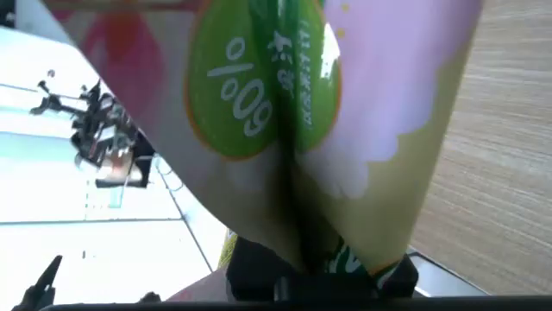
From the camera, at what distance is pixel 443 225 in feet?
0.938

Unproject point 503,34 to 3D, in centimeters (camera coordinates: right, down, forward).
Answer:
(22.1, -11.7, 26.8)

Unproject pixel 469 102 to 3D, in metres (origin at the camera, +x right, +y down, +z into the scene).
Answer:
(0.198, -0.054, 0.283)

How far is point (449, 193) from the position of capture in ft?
0.938

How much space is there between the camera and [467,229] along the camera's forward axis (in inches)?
10.55

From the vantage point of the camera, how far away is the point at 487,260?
25.1cm

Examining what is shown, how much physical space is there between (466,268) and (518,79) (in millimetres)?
181

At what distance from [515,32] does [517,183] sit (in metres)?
0.141

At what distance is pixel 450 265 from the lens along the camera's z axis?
275 millimetres

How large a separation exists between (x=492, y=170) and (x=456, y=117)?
6.4 centimetres

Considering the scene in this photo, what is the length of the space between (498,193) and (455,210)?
0.133ft

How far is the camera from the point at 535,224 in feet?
0.750

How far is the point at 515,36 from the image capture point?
259 millimetres

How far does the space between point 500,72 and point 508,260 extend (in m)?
0.171

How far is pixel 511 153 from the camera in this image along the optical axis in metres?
0.248

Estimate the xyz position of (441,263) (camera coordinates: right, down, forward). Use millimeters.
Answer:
(168, 110, 282)

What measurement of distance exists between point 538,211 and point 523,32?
0.161m

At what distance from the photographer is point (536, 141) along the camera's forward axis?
236 millimetres
